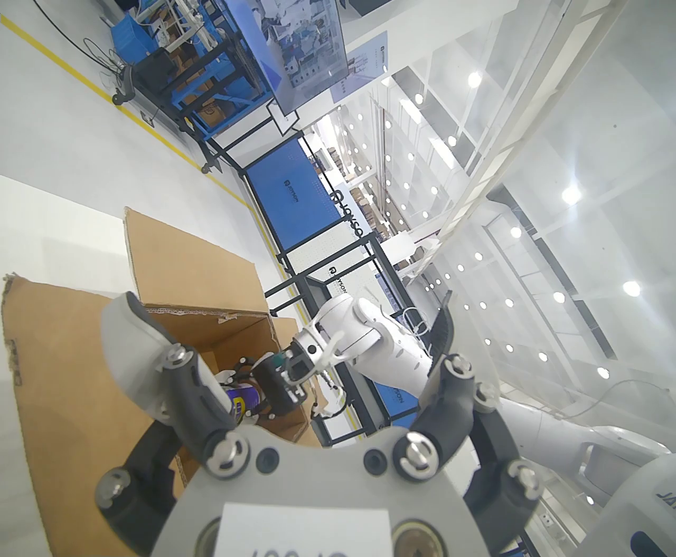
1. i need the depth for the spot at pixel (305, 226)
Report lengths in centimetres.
337.5 centimetres, roughly.
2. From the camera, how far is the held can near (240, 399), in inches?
Depth: 13.7 inches.
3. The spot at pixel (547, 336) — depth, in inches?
Its depth is about 191.2 inches.
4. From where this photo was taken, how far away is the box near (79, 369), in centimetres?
The box near (79, 369) sits about 16.3 centimetres away.
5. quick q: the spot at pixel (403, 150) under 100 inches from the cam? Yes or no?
No.
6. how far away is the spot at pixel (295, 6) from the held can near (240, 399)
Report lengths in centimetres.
Close to 272.4 centimetres.
